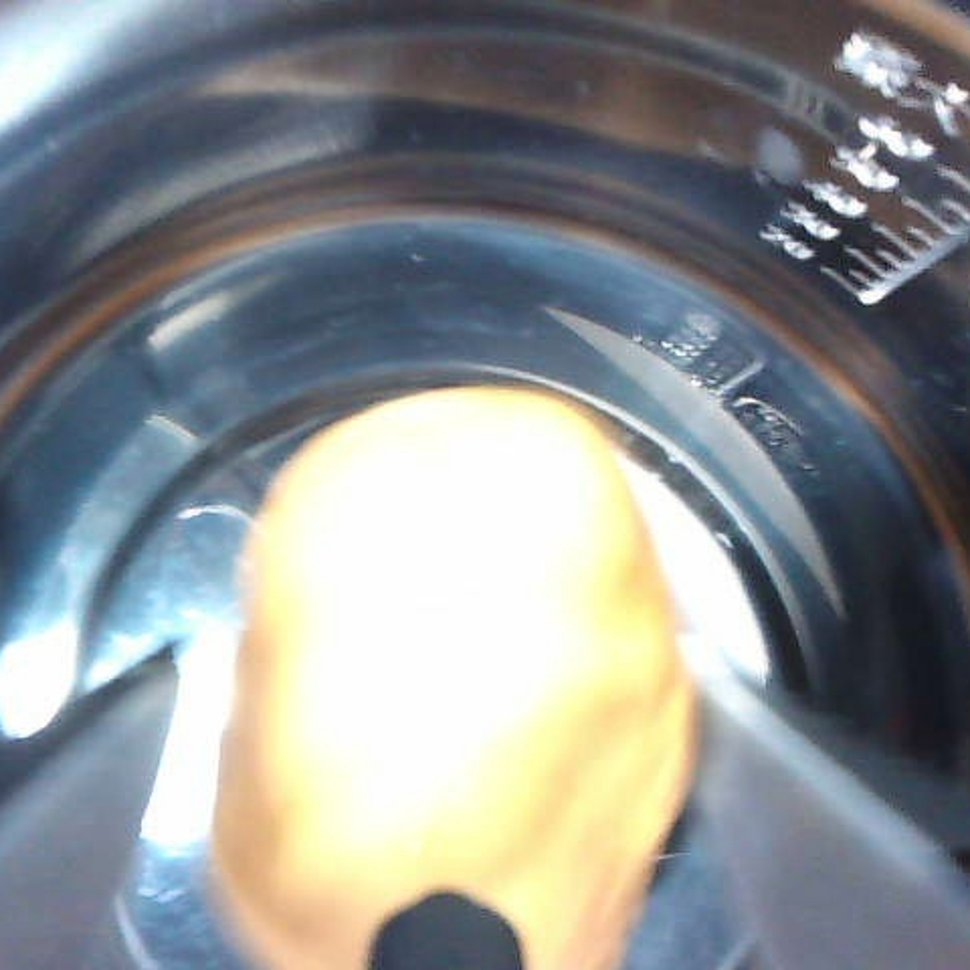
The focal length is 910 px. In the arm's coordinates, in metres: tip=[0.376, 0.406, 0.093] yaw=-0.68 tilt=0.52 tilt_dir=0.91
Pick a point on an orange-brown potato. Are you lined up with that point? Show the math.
Orange-brown potato: pixel (457, 667)
Going straight down, the gripper lands at: (431, 657)
Gap right in the image ≈ 0.003 m
Gap up in the image ≈ 0.001 m
Image right, in the arm's axes = (cos(yaw), sin(yaw)) = (cos(-0.68), sin(-0.68)) = (0.778, -0.629)
Image up, in the arm's axes = (-sin(yaw), cos(yaw)) = (0.629, 0.778)
Move = gap right × image right + gap up × image up = 0.003 × (0.778, -0.629) + 0.001 × (0.629, 0.778) = (0.003, -0.001) m
Goal = tip + move = (0.376, 0.406) + (0.003, -0.001) = (0.379, 0.405) m
Length of the move = √(0.003² + (-0.001)²) = 0.003 m
Lined up (within 0.02 m)? 0.003 < 0.02, so yes
